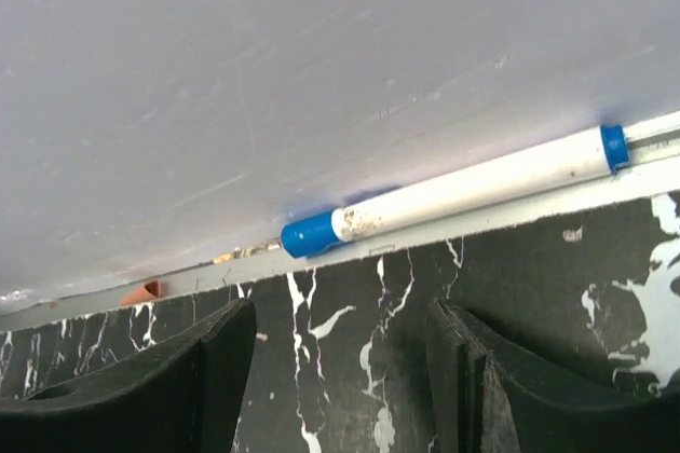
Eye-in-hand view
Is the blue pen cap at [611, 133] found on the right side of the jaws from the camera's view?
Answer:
Yes
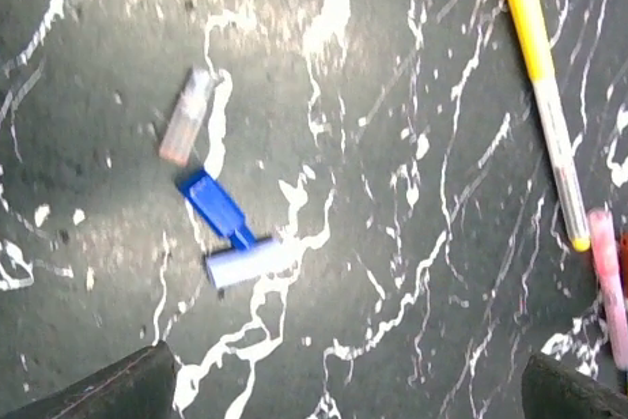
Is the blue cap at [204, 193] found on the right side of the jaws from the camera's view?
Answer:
No
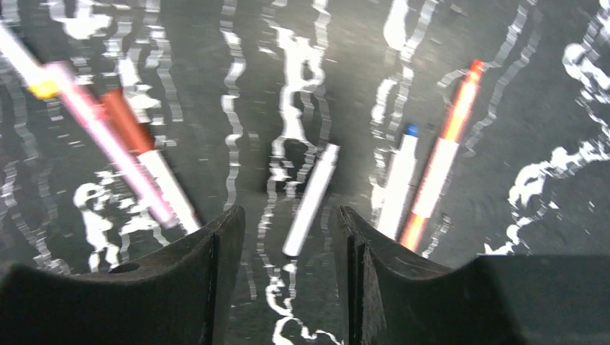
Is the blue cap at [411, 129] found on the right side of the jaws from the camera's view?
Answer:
Yes
